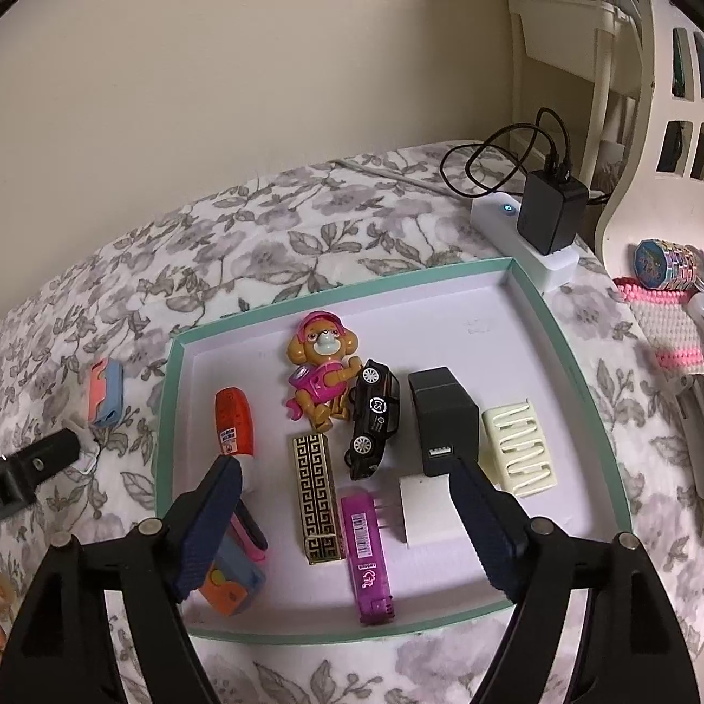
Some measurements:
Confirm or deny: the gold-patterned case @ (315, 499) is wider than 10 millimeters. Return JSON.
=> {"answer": true}
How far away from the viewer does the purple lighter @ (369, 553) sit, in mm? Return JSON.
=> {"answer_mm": 168}
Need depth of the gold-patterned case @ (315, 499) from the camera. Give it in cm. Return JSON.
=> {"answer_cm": 18.6}
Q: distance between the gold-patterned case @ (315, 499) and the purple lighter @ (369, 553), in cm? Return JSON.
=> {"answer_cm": 4.5}
